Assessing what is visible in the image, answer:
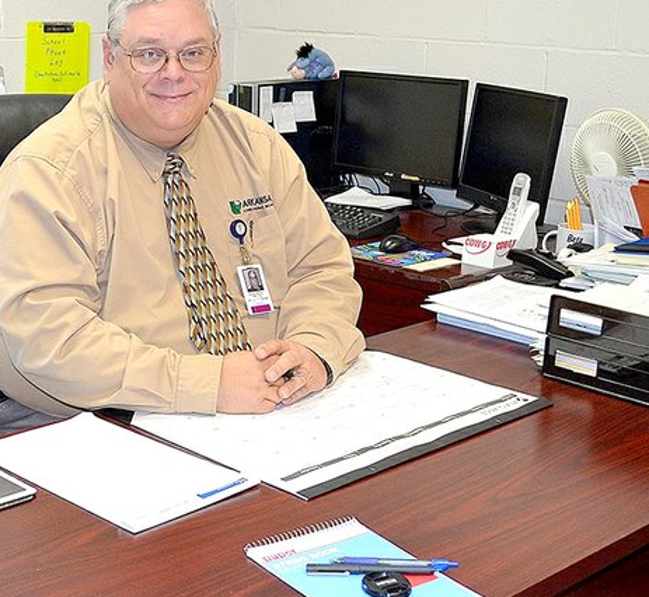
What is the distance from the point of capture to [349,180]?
372 cm

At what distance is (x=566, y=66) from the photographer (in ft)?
10.6

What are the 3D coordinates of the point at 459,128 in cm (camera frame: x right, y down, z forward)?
(38, -48, 331)

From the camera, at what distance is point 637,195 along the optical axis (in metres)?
2.49

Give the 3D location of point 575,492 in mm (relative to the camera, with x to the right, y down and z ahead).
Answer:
(323, 250, 1504)

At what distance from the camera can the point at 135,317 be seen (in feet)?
6.48

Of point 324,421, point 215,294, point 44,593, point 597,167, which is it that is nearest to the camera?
point 44,593

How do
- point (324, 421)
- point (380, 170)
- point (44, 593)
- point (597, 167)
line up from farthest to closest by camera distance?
point (380, 170), point (597, 167), point (324, 421), point (44, 593)

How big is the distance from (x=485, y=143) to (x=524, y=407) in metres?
1.58

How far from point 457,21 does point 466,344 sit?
1.65 m

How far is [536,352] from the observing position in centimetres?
202

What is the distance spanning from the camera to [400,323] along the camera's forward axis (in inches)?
113

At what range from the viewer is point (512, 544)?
1.36 metres

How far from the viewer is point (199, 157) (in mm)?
2098

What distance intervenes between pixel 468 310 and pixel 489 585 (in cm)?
94

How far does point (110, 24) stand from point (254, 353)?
0.64 metres

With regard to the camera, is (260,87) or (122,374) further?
(260,87)

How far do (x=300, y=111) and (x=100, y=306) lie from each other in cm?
173

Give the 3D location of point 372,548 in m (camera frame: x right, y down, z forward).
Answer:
(0.05, 0.28, 1.32)

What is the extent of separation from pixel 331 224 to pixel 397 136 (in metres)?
1.27

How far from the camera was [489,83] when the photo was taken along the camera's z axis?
3.42m

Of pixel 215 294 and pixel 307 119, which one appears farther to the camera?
pixel 307 119

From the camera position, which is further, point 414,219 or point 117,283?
point 414,219
